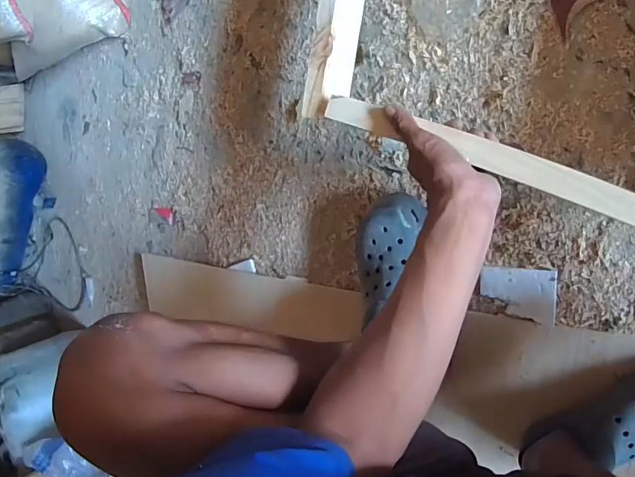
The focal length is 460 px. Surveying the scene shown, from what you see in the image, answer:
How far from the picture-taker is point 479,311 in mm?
583

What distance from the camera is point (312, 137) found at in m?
0.700

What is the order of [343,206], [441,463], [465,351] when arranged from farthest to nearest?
[343,206] > [465,351] > [441,463]

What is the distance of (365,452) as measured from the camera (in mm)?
350

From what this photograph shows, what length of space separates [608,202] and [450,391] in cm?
41.2

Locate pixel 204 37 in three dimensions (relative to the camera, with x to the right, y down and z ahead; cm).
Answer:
(-23.2, -38.5, 81.7)

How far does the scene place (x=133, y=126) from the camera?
100.9 centimetres

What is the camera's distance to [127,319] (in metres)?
0.357

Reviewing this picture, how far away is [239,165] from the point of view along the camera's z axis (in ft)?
2.678

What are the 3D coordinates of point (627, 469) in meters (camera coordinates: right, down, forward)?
(0.433, 0.345, 0.491)

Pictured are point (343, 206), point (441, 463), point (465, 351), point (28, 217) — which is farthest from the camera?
point (28, 217)

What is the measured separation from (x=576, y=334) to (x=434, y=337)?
0.268 metres

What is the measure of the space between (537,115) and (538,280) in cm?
20.3

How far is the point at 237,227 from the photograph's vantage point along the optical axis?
84.3cm

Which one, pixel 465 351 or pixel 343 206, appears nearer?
pixel 465 351

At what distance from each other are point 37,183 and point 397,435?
1390mm

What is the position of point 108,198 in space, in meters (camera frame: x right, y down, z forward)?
(-0.561, -0.101, 1.132)

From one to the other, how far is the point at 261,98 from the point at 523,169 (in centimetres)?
49.1

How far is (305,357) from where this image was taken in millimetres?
464

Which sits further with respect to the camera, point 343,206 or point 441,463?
point 343,206

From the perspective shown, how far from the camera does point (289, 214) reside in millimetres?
758

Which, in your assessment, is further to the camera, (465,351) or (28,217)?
(28,217)

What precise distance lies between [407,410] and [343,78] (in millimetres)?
387
